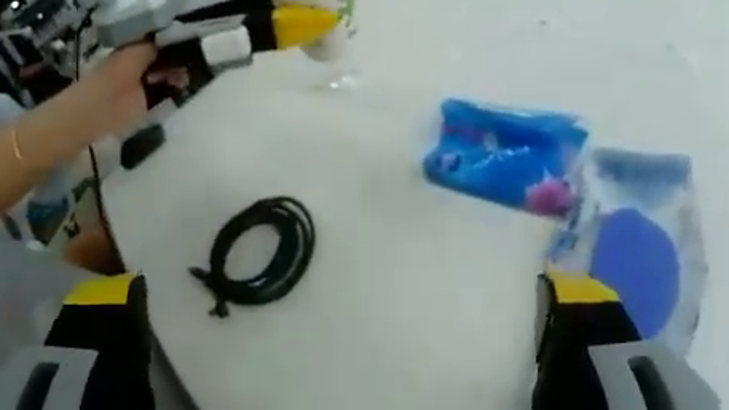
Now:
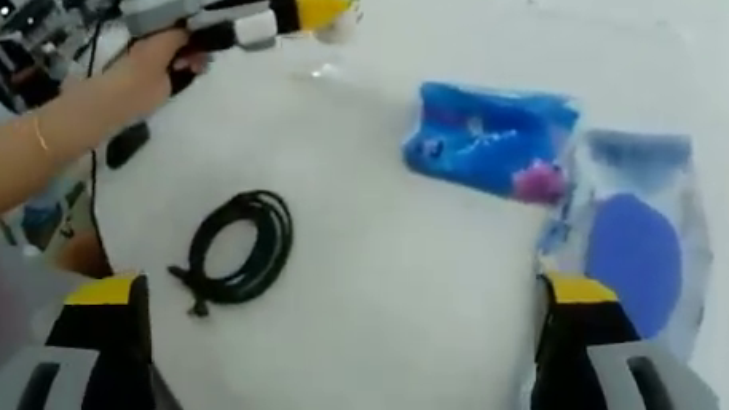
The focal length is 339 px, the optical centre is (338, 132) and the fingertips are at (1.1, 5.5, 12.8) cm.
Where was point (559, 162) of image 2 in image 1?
[568, 178]
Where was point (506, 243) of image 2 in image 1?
[518, 253]
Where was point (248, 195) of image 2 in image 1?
[270, 201]
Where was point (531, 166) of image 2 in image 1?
[543, 181]
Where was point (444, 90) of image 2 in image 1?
[463, 107]
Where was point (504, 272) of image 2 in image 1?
[515, 280]
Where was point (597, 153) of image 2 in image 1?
[603, 171]
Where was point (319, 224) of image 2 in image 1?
[341, 231]
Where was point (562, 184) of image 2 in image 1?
[570, 198]
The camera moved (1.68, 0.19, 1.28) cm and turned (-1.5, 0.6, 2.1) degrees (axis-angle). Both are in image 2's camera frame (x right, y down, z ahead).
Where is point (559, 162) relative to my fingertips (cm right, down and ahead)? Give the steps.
Same point in image 1: (568, 178)
Lens distortion: too large to triangulate
Depth by eye: about 19.6 cm
Right of the camera: about 15.1 cm
Down from the camera: about 2.1 cm
From the fingertips = (right, down, depth) - fingertips = (15.1, 2.1, 19.6) - (1.1, 5.5, 12.8) = (14.0, -3.4, 6.8) cm
Would the fingertips close on that exact spot? no
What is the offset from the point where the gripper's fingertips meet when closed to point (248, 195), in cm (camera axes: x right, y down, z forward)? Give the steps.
Same point in image 1: (270, 201)
Lens distortion: small
Without the rotation = (270, 201) rotated by (1.5, -0.6, -2.1) degrees = (269, 194)
Shift in x = 269 - 248 = 21 px
Pixels from centre = 269 - 338 = -69 px
Depth = (focal length * move right - pixels from centre * move ahead) / shift = (339 * 1.68 - (-69) * 1.28) / 21 = (569.52 - (-88.32)) / 21 = 657.84 / 21 = 31.3 cm
Right of the camera: about -8.7 cm
Down from the camera: about 6.1 cm
From the fingertips = (right, down, depth) - fingertips = (-8.7, 6.1, 31.3) - (1.1, 5.5, 12.8) = (-9.8, 0.6, 18.5) cm
Would the fingertips close on that exact spot? no
